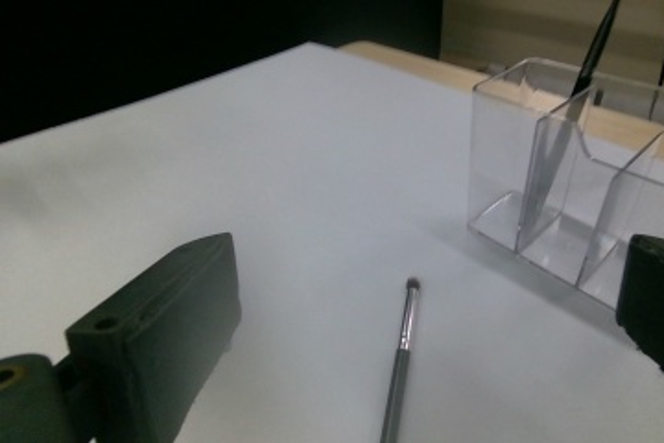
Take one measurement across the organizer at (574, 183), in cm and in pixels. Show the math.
Physical span ≈ 11.6 cm
Edge pixels: (588, 292), (636, 84)
Span in pixels = sqrt((636 - 588)^2 + (292 - 84)^2) = 213 px
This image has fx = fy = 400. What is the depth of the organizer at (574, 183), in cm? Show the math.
Depth = focal length * physical span / span in pixels = 400 * 11.6 / 213 = 21.8 cm
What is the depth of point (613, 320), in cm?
21.8
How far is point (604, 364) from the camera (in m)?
0.200
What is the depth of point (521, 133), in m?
0.208
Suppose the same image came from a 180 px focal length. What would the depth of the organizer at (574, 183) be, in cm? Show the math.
Depth = focal length * physical span / span in pixels = 180 * 11.6 / 213 = 9.8 cm
